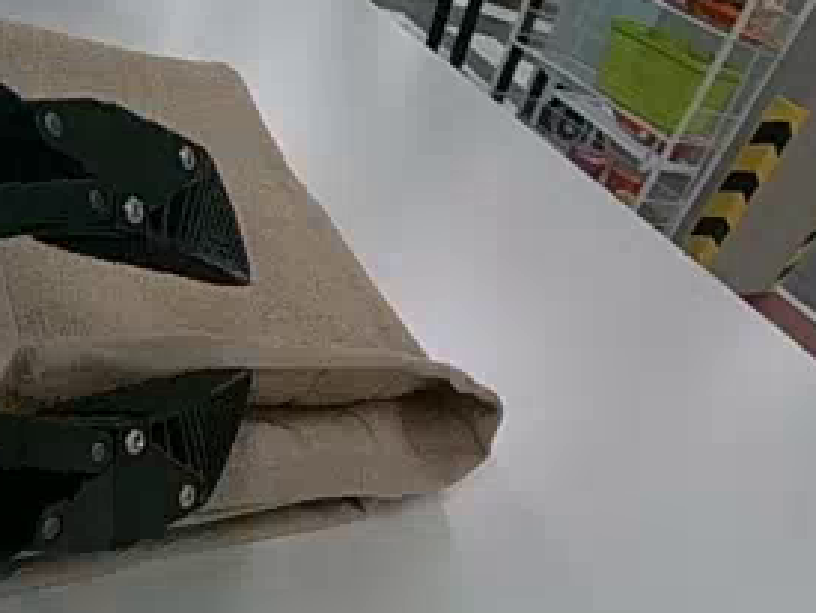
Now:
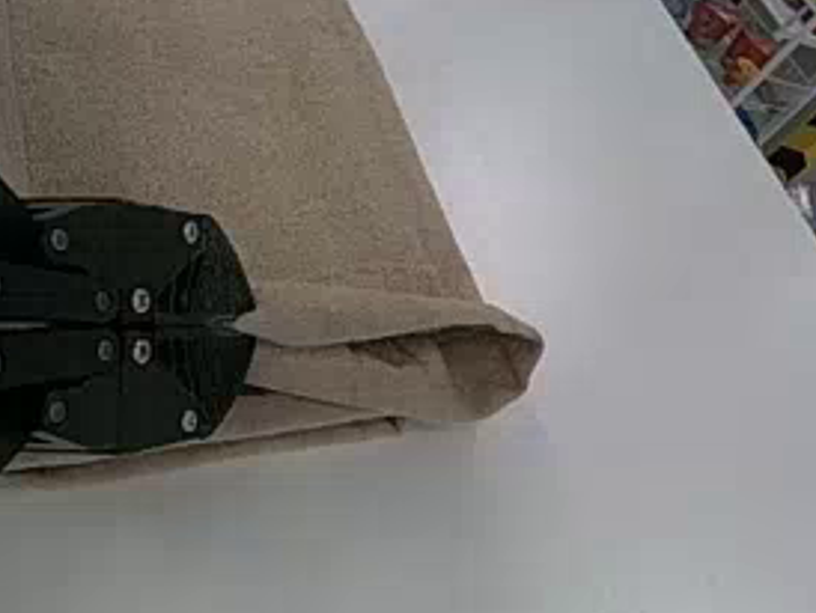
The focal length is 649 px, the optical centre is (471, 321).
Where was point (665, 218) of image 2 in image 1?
[606, 299]
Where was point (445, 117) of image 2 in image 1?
[397, 249]
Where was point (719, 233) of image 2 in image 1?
[655, 304]
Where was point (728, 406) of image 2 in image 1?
[714, 439]
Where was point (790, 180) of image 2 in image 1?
hidden
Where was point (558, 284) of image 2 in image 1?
[534, 363]
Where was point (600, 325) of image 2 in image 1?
[581, 391]
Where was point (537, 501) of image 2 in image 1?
[578, 547]
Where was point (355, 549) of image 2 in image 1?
out of view
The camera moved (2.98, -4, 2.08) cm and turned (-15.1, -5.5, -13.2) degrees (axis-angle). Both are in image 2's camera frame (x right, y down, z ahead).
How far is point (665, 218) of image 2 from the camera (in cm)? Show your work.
In image 1: (606, 299)
Lens distortion: small
Corrected for the turn = (606, 299) rotated by (15.1, 5.5, 13.2) degrees = (701, 163)
Disparity in y = 163 - 218 = -55 px
Pixels from centre = 163 - 321 = -158 px
Depth = (focal length · move down - pixels from centre · move ahead) / disparity = (649 · (-4) - (-158) · 2.08) / (-55) = (-2596 - (-328.64)) / (-55) = -2267.36 / (-55) = 41.2 cm
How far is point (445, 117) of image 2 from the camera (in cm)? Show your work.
In image 1: (397, 249)
Lens distortion: small
Corrected for the turn = (397, 249) rotated by (15.1, 5.5, 13.2) degrees = (497, 59)
Disparity in y = 59 - 117 = -58 px
Pixels from centre = 59 - 321 = -262 px
Depth = (focal length · move down - pixels from centre · move ahead) / disparity = (649 · (-4) - (-262) · 2.08) / (-58) = (-2596 - (-544.96)) / (-58) = -2051.04 / (-58) = 35.4 cm
